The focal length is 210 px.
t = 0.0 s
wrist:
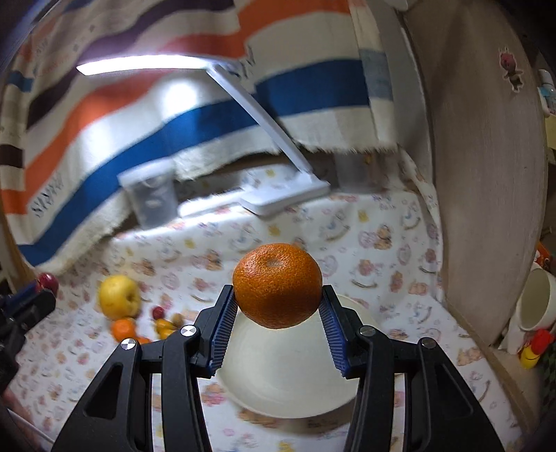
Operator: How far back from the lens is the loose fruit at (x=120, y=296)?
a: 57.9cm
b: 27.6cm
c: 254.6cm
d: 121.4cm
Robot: b
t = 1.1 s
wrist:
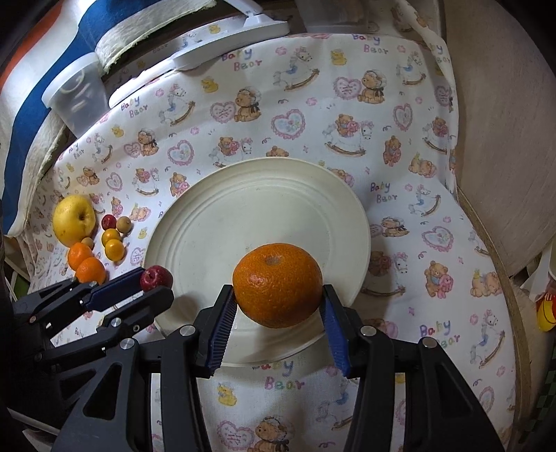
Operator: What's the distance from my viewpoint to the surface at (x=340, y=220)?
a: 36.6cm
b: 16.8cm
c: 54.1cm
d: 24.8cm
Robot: b
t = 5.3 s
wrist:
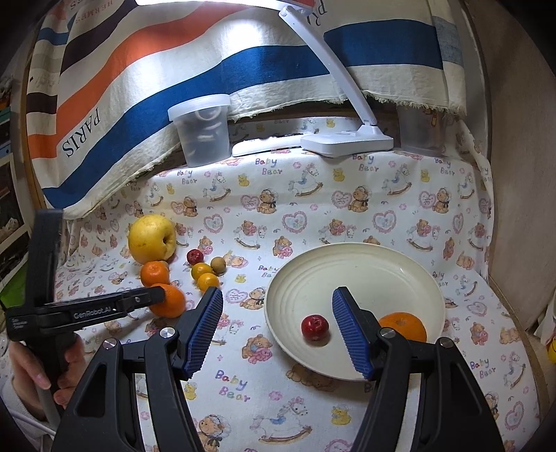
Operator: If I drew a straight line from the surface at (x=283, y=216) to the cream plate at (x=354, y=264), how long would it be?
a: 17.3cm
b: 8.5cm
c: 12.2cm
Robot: c
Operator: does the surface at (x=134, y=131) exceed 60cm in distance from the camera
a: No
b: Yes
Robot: a
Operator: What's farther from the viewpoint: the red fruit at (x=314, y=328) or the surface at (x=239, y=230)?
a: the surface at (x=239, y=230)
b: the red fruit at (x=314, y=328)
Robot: a
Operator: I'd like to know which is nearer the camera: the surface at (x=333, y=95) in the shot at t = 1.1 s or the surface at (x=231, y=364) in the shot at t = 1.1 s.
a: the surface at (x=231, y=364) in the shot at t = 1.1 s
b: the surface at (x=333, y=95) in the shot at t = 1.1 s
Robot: a
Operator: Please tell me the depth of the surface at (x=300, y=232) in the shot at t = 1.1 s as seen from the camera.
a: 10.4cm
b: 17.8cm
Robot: b
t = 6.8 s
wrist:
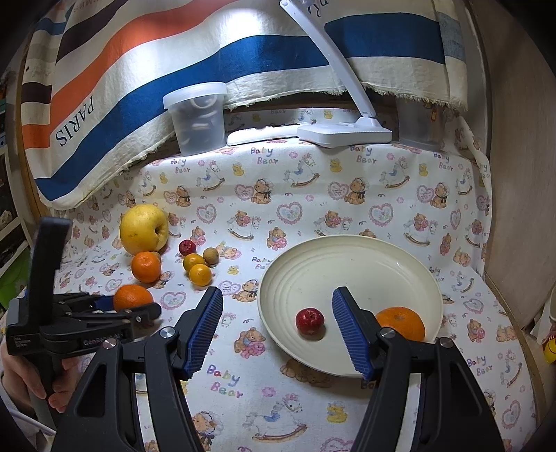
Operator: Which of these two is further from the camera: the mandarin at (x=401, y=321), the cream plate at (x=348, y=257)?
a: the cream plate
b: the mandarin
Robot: a
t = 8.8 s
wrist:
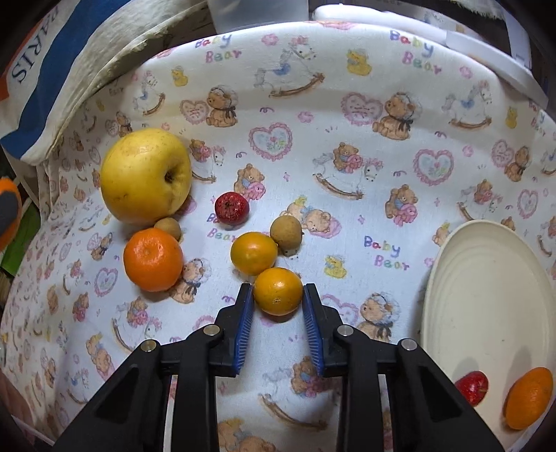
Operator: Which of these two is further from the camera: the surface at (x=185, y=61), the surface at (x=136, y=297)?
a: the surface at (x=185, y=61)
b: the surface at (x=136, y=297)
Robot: b
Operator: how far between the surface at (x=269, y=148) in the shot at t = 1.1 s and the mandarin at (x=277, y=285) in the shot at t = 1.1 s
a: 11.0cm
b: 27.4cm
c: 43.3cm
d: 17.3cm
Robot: d
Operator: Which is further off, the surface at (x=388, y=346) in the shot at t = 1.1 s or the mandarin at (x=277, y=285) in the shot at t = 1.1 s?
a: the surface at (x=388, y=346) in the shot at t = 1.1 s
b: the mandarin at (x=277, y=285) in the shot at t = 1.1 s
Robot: b
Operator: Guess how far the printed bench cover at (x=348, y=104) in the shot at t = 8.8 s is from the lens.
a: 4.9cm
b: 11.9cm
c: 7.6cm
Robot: b
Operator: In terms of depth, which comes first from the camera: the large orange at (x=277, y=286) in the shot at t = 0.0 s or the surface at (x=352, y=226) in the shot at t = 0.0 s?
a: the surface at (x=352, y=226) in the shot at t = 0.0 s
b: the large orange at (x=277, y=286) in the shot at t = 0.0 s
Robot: b
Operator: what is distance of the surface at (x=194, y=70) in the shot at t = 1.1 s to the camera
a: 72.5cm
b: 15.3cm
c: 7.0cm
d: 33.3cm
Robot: b
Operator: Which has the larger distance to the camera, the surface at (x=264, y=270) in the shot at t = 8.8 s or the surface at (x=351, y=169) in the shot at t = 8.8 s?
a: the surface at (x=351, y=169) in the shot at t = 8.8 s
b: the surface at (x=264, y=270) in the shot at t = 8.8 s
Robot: a
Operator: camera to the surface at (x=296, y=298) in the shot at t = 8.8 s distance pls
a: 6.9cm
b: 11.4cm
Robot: b
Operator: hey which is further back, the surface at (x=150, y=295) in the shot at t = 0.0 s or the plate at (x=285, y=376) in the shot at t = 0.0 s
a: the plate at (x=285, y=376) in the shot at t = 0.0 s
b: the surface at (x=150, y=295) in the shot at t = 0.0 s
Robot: b
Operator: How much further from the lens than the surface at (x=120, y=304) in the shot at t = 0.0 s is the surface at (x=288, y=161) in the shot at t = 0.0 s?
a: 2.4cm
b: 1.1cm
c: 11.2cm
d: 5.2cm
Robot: c
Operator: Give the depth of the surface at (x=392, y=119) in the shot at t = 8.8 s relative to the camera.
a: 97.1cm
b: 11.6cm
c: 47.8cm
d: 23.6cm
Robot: b
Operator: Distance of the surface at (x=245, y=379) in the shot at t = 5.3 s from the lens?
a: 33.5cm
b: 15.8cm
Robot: b
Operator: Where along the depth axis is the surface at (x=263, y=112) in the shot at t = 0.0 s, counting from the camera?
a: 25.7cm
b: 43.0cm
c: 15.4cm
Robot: a
